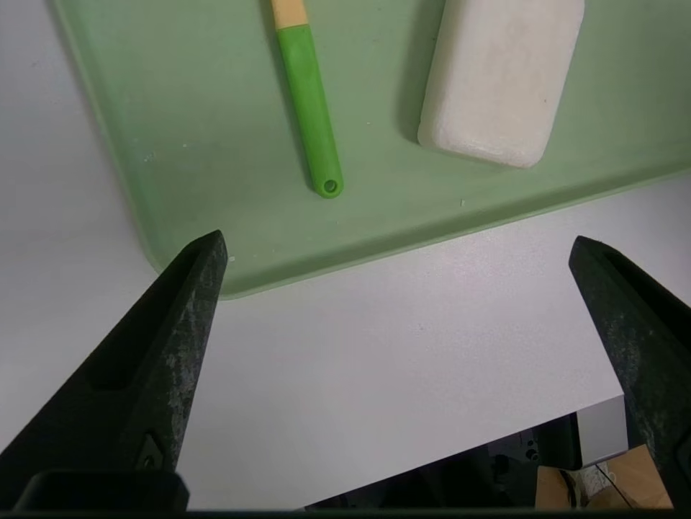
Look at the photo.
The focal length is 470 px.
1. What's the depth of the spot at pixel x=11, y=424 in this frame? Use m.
Approximately 0.232 metres.
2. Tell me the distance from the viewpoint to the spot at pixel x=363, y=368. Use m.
Maybe 0.260 metres.
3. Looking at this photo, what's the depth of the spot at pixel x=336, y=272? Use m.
The spot at pixel x=336, y=272 sits about 0.243 metres away.
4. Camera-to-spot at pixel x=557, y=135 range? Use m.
I'd estimate 0.245 metres.
